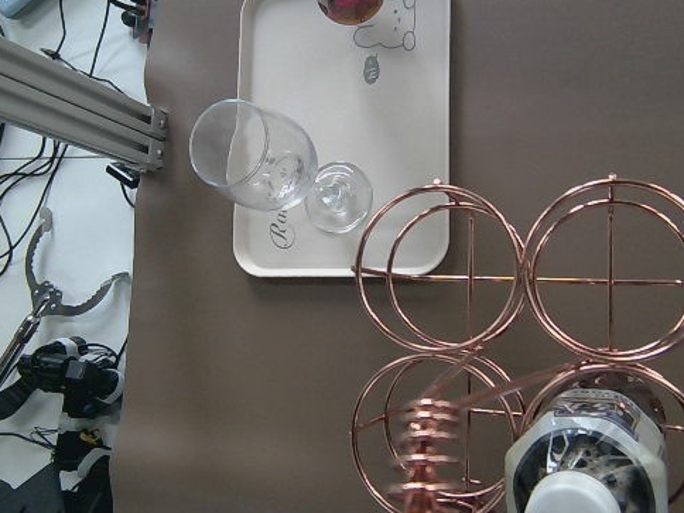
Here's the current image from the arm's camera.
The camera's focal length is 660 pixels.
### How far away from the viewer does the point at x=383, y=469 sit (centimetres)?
59 centimetres

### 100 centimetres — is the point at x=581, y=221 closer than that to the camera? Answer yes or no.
Yes

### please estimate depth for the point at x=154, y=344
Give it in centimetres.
70 centimetres

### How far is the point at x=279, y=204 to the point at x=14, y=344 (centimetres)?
57 centimetres

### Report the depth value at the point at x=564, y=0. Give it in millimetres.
573 millimetres

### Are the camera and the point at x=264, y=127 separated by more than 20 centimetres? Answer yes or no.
Yes

